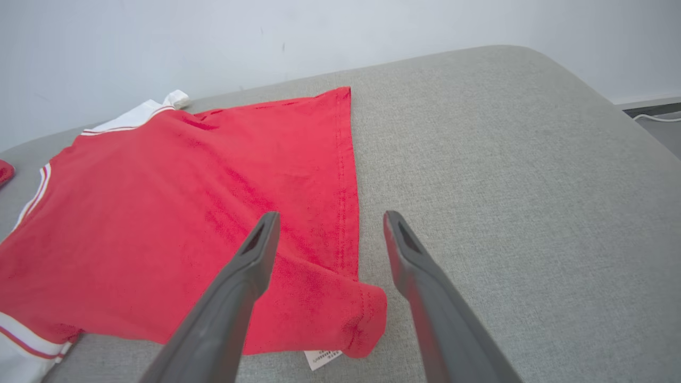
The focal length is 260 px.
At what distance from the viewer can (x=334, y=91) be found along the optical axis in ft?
1.105

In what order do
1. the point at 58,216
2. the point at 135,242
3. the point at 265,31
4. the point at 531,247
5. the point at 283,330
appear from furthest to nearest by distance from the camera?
1. the point at 265,31
2. the point at 58,216
3. the point at 135,242
4. the point at 531,247
5. the point at 283,330

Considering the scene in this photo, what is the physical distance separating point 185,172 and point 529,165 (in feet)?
1.140

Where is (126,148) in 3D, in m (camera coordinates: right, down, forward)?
(-0.273, -0.054, 0.329)

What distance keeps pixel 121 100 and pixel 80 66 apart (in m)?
0.093

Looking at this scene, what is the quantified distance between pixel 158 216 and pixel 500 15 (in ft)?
2.187

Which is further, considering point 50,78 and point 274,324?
point 50,78

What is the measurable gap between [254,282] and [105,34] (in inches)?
26.17

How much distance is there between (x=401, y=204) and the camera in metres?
0.230

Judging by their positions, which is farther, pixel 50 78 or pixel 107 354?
pixel 50 78

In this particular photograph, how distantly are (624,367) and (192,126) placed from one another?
1.483 ft

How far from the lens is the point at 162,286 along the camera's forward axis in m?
0.213

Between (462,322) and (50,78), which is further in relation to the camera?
(50,78)

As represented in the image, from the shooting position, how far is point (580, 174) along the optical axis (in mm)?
231

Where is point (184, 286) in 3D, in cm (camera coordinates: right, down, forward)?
(-12.5, 7.8, 21.0)

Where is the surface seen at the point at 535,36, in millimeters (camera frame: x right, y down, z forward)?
(414, -325, 536)

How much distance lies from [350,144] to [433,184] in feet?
0.304

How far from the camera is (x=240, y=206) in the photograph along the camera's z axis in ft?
0.798

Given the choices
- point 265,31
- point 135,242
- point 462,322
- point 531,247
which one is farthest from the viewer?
point 265,31

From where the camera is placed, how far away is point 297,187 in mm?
250

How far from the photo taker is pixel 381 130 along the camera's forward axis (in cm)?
29.3

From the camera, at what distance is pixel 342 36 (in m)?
0.518

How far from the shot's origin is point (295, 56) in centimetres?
54.2
